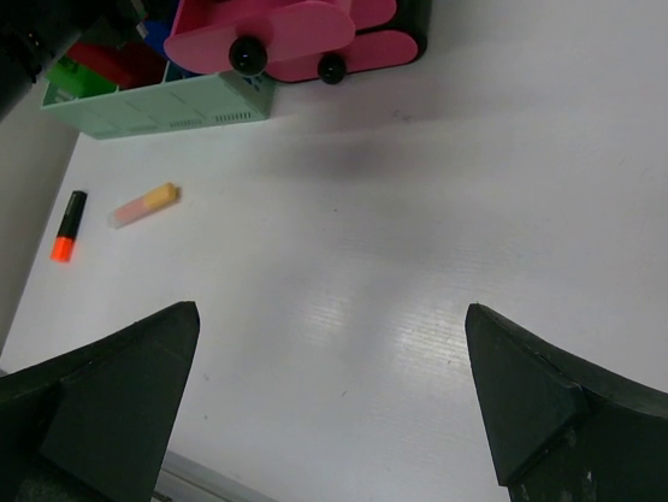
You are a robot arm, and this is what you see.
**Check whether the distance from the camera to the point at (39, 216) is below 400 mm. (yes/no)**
No.

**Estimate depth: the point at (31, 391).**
About 78 mm.

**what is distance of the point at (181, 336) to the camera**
About 137 mm.

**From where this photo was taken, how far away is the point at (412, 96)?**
About 475 mm.

